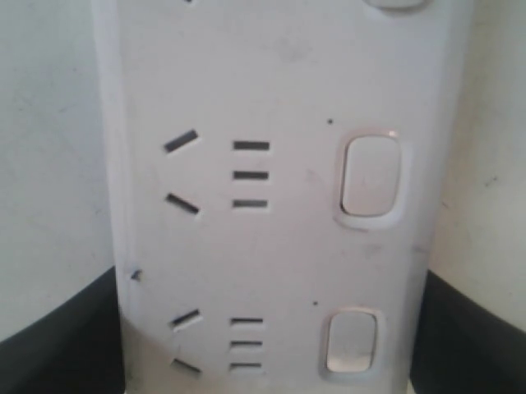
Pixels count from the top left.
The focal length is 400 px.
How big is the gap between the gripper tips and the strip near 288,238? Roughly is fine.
0.05 meters
